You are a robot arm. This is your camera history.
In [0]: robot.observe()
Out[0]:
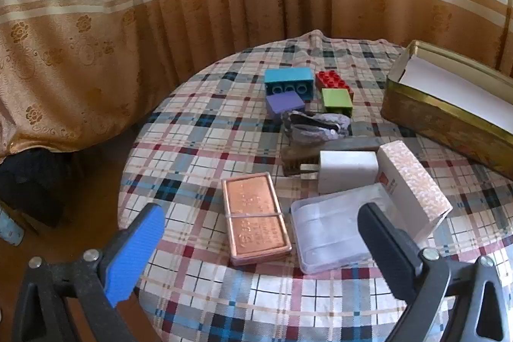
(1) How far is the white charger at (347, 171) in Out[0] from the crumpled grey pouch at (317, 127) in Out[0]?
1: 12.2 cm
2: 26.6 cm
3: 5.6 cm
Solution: 3
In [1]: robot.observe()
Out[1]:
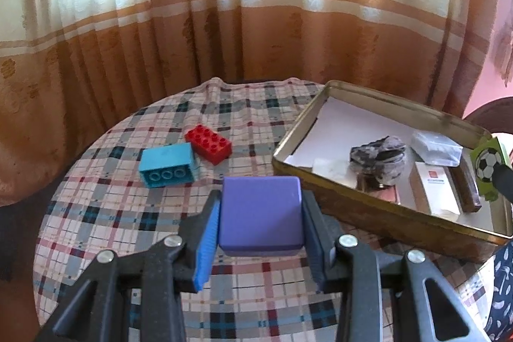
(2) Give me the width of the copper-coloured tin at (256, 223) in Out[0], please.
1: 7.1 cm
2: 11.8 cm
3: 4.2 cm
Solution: 3
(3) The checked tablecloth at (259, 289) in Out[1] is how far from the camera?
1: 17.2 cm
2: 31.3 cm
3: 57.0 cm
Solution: 1
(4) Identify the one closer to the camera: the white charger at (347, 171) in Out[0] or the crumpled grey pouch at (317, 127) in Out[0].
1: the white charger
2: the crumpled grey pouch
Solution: 1
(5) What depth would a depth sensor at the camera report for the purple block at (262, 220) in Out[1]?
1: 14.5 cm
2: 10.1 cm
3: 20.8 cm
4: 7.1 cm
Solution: 2
